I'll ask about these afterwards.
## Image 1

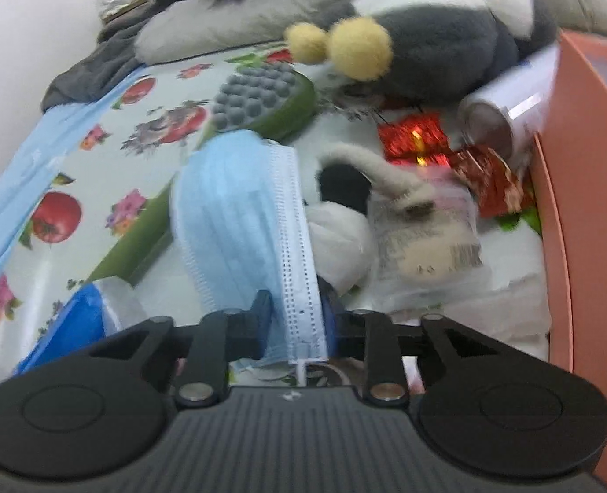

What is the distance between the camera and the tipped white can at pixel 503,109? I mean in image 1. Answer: 188 millimetres.
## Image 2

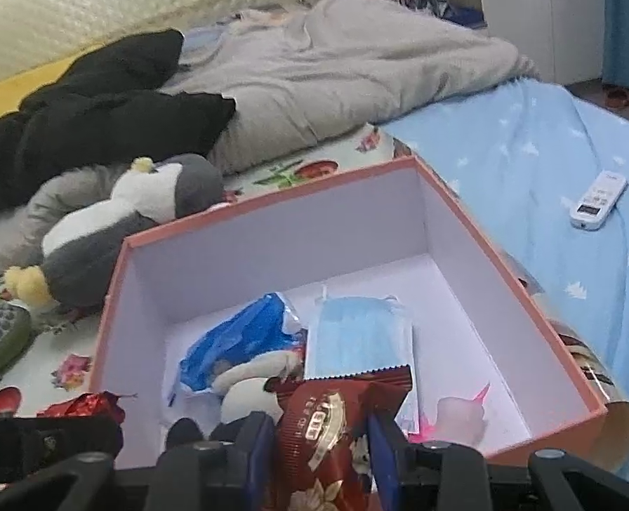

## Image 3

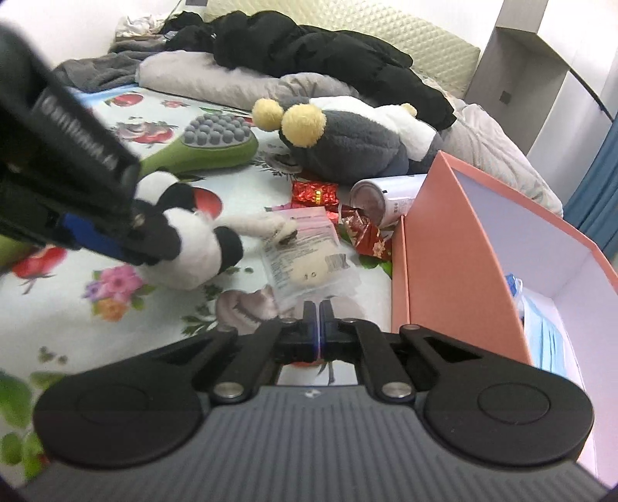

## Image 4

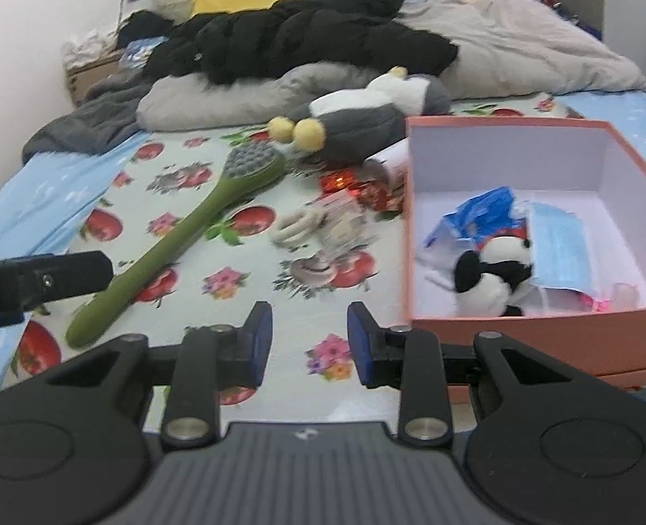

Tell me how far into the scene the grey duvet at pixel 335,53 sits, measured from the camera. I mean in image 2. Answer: 1069 millimetres.
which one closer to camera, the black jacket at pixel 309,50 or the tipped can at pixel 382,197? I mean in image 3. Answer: The tipped can.
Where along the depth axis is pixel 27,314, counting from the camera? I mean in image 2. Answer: 611 millimetres.
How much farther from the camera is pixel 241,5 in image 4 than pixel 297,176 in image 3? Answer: 1233 millimetres.
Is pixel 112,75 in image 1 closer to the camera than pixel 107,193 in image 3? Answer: Nope.
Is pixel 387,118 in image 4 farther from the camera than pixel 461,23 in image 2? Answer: Nope.
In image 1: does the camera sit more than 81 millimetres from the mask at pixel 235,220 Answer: Yep.
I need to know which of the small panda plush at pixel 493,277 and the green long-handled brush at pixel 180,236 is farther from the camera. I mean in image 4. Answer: The green long-handled brush.
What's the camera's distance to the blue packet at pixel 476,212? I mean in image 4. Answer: 455 millimetres.
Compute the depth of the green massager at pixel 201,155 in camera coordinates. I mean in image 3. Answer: 309 millimetres.
